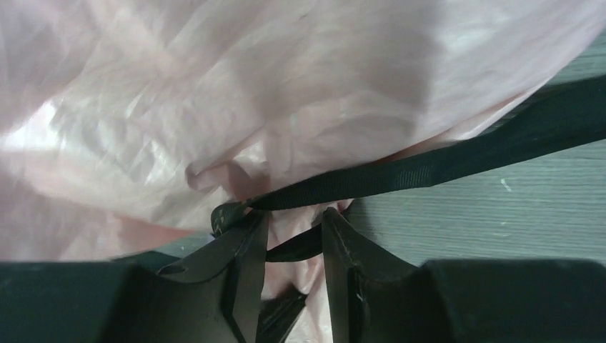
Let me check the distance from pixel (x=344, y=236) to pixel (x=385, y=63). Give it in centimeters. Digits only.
9.3

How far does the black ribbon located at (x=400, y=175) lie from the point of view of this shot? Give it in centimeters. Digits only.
16.3

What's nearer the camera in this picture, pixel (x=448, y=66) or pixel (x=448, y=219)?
pixel (x=448, y=66)

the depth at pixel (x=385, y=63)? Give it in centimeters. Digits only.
14.9

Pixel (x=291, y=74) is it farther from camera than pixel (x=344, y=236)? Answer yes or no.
yes

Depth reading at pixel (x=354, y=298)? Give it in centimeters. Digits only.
6.3

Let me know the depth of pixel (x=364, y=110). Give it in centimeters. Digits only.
15.9

